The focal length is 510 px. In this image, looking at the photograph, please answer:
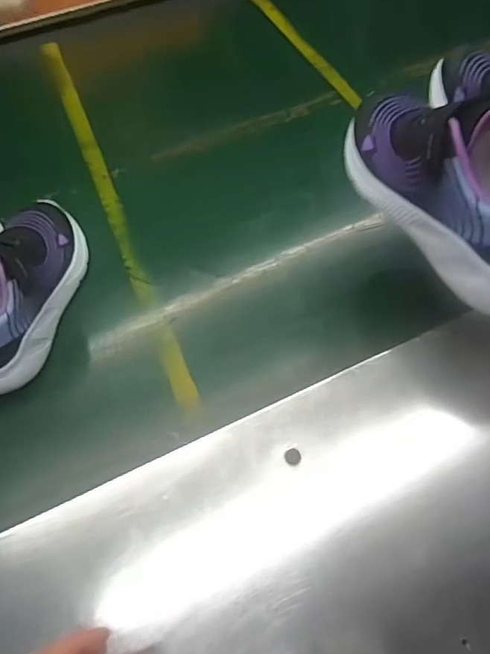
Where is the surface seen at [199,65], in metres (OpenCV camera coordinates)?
(-0.092, -0.559, 1.084)

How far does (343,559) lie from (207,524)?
10.4 centimetres

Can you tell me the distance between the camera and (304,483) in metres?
0.395

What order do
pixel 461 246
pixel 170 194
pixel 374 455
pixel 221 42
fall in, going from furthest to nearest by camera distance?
pixel 221 42 > pixel 170 194 > pixel 374 455 > pixel 461 246

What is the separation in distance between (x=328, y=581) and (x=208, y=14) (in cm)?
105.9

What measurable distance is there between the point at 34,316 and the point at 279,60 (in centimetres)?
86.6

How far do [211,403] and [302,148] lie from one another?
0.407 meters

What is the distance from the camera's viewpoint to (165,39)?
1.036 metres

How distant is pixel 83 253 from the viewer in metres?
0.564

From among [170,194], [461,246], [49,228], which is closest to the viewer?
[461,246]

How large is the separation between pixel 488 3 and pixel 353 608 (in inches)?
34.99

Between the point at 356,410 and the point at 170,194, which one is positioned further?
the point at 170,194

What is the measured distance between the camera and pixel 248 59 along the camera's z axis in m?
1.090

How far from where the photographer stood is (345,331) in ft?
1.589

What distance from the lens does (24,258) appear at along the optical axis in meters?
0.500

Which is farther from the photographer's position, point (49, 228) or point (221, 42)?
point (221, 42)

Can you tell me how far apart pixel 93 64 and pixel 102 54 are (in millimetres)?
25

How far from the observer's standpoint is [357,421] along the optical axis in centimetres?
40.6

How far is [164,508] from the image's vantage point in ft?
1.320

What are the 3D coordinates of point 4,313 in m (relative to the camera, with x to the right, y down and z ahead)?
(-0.204, -0.013, 0.470)

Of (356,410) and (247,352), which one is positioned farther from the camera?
(247,352)

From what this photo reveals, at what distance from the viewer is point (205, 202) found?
2.420 feet

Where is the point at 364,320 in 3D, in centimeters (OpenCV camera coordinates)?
(11.9, -0.7, 49.3)
